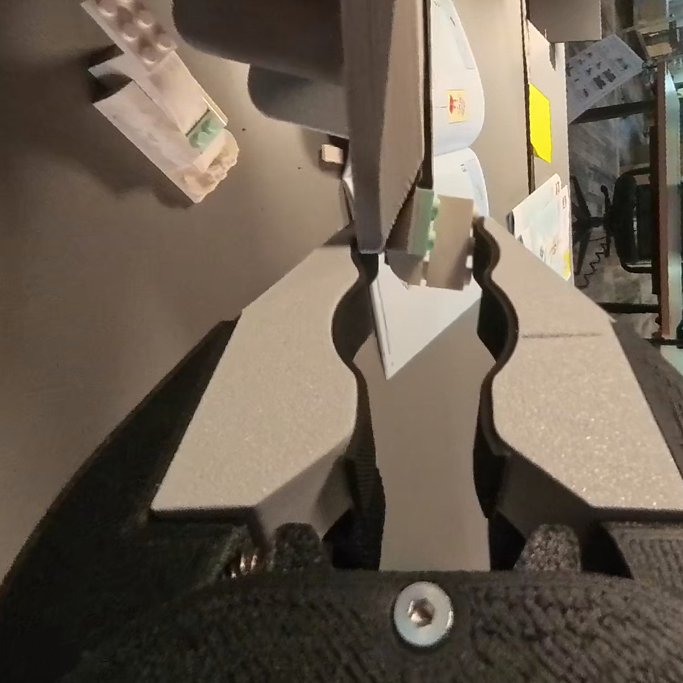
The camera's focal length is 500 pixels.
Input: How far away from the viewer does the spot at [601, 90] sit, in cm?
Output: 200.9 cm
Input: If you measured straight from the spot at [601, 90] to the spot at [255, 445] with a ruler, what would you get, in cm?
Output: 257.0 cm
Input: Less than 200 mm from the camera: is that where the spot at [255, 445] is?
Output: yes
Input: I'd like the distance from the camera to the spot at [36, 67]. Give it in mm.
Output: 164 mm
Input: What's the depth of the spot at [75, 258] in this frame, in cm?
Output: 18.0 cm
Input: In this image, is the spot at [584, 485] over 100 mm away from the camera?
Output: no
